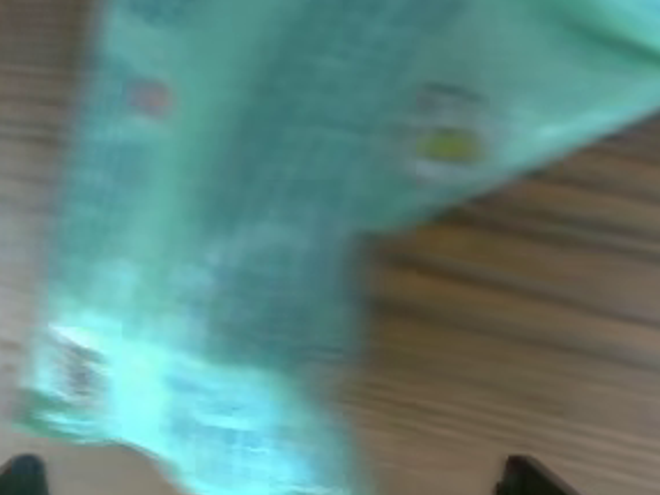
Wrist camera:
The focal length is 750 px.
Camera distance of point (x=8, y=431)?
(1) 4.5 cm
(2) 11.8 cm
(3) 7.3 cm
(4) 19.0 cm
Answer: (4) 19.0 cm
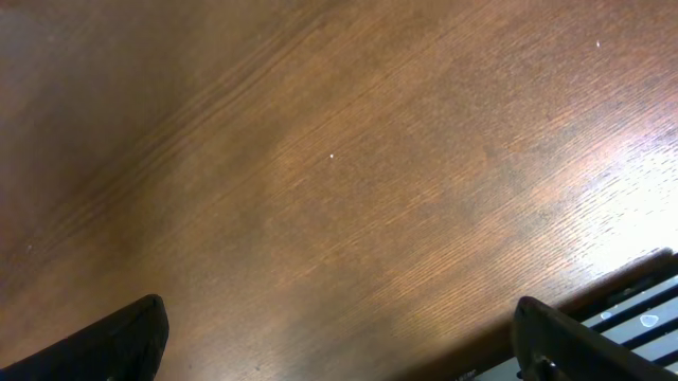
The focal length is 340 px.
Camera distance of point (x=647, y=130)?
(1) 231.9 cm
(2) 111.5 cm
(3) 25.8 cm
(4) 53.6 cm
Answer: (3) 25.8 cm
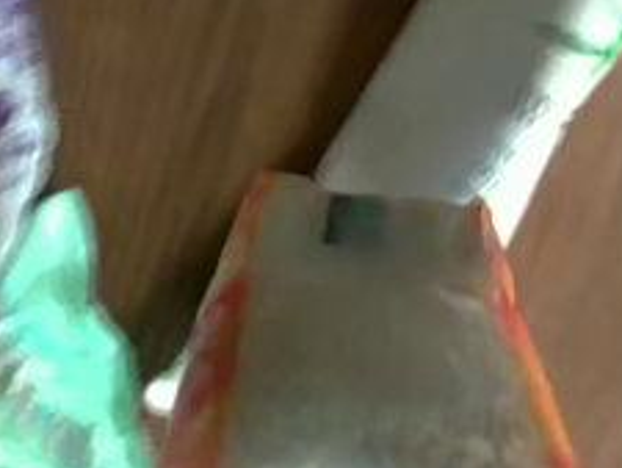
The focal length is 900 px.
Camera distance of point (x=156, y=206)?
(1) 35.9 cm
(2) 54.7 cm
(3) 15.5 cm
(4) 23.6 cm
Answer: (4) 23.6 cm
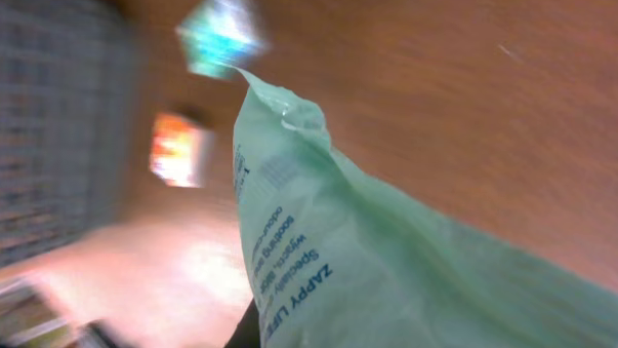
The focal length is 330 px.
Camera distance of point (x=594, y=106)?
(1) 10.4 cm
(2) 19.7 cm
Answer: (2) 19.7 cm
